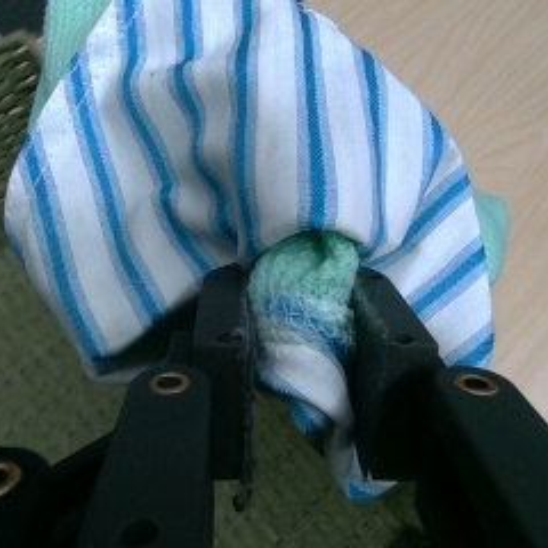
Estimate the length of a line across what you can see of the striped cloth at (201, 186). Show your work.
True span ≈ 9.6 cm
Edge pixels: (8, 195), (467, 175)
Span in pixels = √((467 - 8)² + (195 - 175)²) = 459 px
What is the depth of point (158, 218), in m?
0.108
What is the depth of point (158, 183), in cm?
10.7
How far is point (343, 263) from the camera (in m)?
0.093
